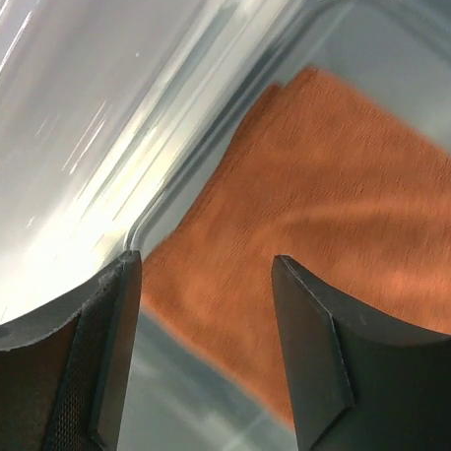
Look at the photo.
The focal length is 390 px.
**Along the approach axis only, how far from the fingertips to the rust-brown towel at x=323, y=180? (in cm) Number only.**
3.2

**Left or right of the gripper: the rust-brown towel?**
right

